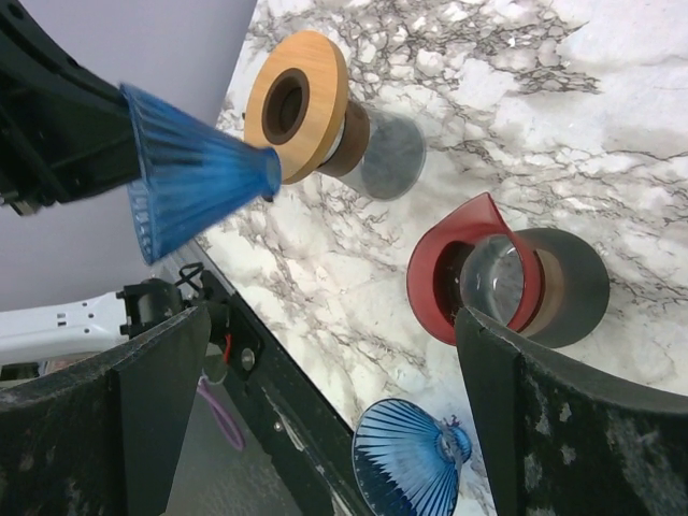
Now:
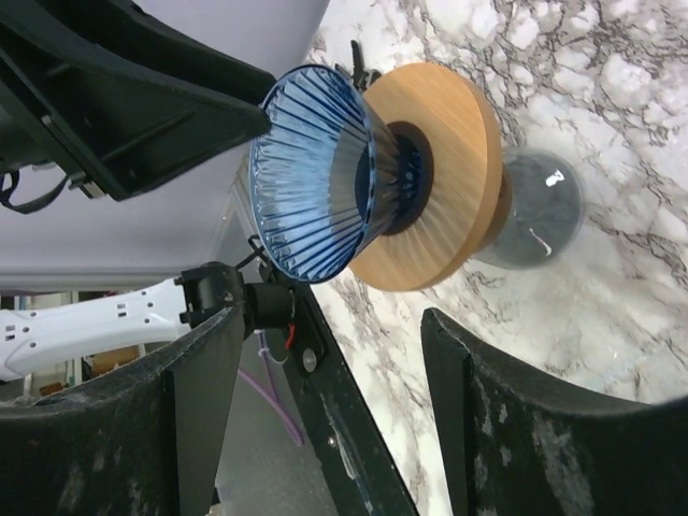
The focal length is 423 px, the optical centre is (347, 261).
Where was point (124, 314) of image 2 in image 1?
[63, 323]
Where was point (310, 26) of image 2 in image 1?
[219, 98]
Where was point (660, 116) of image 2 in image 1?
[452, 73]
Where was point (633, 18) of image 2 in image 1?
[425, 28]
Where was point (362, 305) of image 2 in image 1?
[288, 287]
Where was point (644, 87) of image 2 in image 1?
[439, 61]
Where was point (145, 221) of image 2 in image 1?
[73, 284]
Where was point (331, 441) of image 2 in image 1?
[277, 426]
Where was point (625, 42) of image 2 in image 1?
[424, 41]
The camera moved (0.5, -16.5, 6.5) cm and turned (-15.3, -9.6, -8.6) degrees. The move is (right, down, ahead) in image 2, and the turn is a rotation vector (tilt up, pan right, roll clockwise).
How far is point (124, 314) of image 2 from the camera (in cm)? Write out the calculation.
In image 1: (63, 323)
Lens distortion: small
Corrected for the turn = (63, 323) rotated by (15.3, 9.6, 8.6) degrees = (157, 174)
Shift in y = 174 - 314 = -140 px
Pixels from centre = 174 - 261 = -87 px
Depth = (focal length · move down - pixels from centre · move ahead) / shift = (423 · (-16.5) - (-87) · 6.5) / (-140) = (-6979.5 - (-565.5)) / (-140) = -6414 / (-140) = 45.8 cm
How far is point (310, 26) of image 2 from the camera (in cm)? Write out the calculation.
In image 1: (219, 98)
Lens distortion: small
Corrected for the turn = (219, 98) rotated by (15.3, 9.6, 8.6) degrees = (317, -57)
Shift in y = -57 - 26 = -83 px
Pixels from centre = -57 - 261 = -318 px
Depth = (focal length · move down - pixels from centre · move ahead) / shift = (423 · (-16.5) - (-318) · 6.5) / (-83) = (-6979.5 - (-2067)) / (-83) = -4912.5 / (-83) = 59.2 cm
